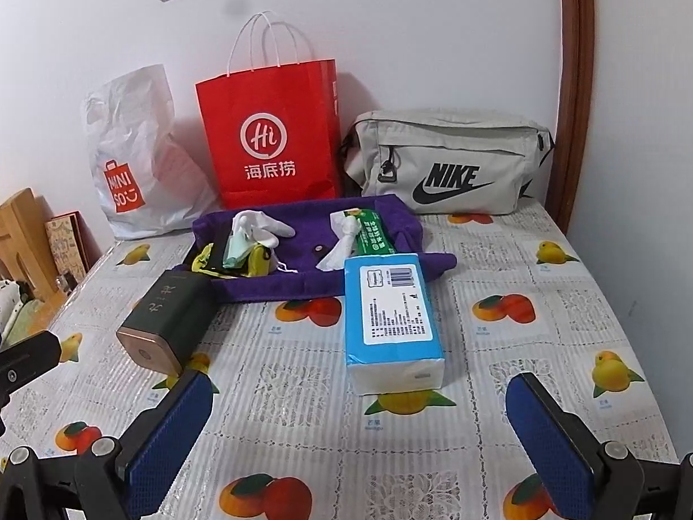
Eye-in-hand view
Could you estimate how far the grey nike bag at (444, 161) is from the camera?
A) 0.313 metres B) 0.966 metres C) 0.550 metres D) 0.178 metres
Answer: C
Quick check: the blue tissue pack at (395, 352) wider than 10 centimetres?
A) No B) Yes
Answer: A
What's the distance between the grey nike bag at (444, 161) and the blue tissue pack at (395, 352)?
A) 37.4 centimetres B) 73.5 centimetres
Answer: A
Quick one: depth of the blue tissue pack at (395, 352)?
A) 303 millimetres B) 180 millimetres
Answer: A
